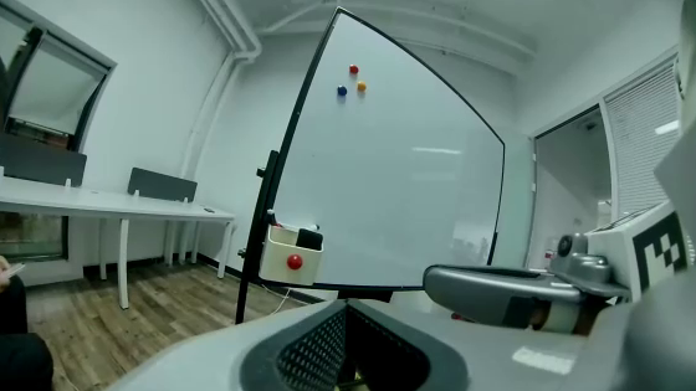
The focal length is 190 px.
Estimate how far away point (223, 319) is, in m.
1.260
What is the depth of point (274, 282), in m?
0.424
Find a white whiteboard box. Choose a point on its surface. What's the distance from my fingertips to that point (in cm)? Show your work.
Where the fingertips would meet: at (352, 296), depth ≈ 11.0 cm
White whiteboard box: at (287, 276), depth ≈ 36.0 cm
Ahead = object depth - fingertip depth = 36.0 - 11.0 = 25.0 cm
Right of the fingertips ≈ -11.3 cm
Down from the fingertips ≈ 8.0 cm
Total distance = sqrt(ahead^2 + right^2 + down^2) = sqrt(25.0^2 + (-11.3)^2 + 8.0^2) = 28.6 cm
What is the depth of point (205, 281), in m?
1.734
